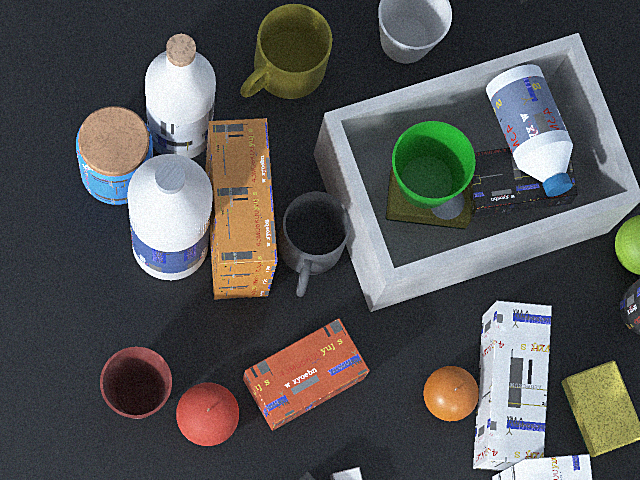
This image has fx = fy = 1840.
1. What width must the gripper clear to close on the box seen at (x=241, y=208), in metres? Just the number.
0.06
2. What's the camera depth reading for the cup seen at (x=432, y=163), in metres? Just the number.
2.09
